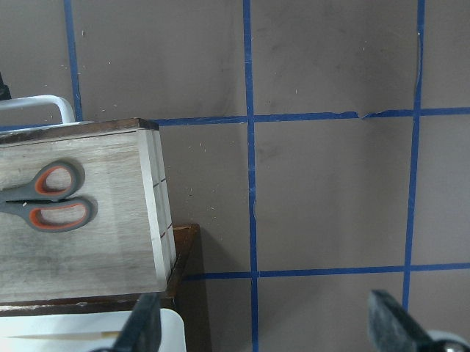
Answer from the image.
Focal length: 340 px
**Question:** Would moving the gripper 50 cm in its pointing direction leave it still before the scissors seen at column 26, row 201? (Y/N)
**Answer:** N.

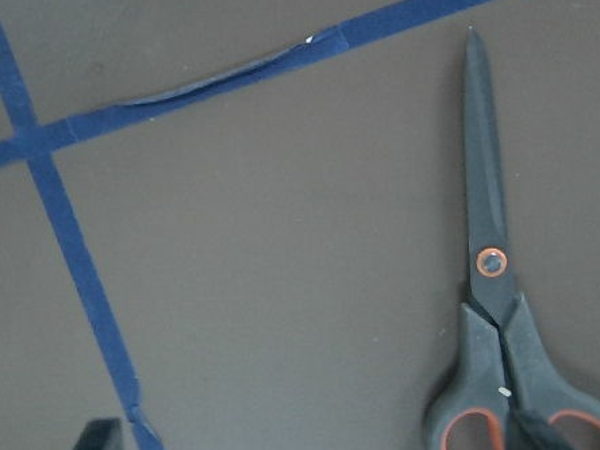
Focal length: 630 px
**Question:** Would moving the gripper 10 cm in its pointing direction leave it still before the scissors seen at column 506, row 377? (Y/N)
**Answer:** N.

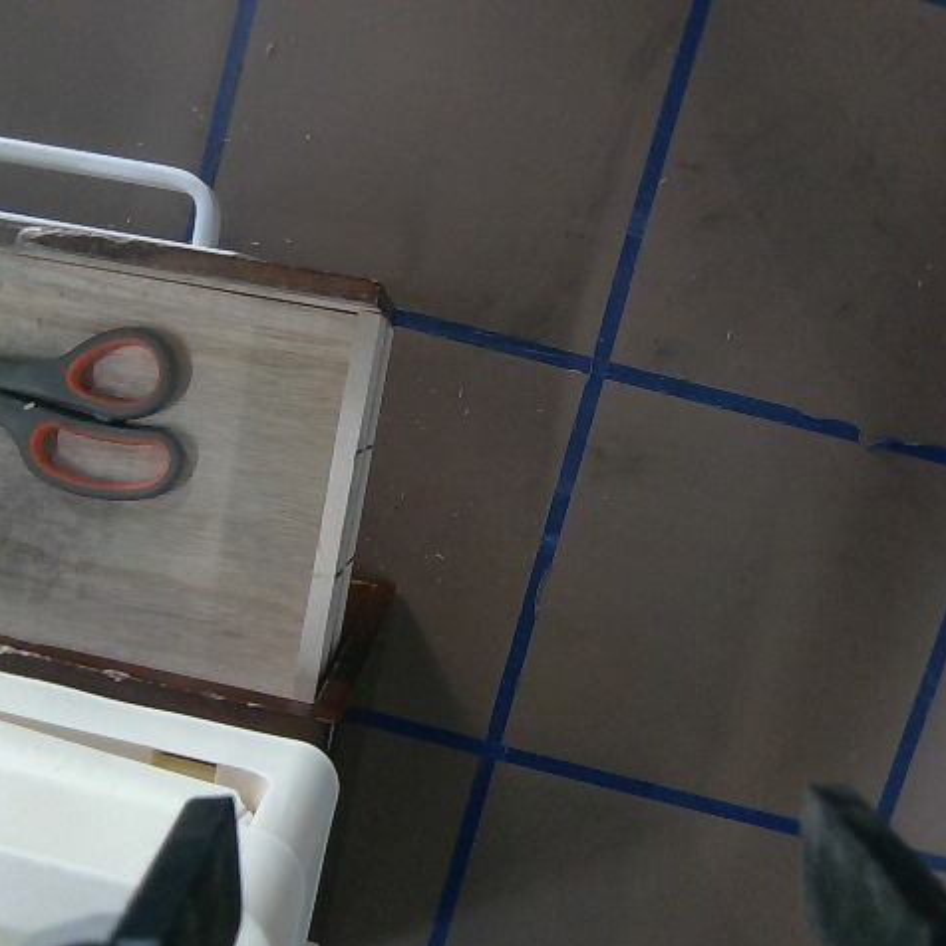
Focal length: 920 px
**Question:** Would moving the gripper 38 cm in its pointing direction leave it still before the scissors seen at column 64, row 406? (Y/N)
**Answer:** N.

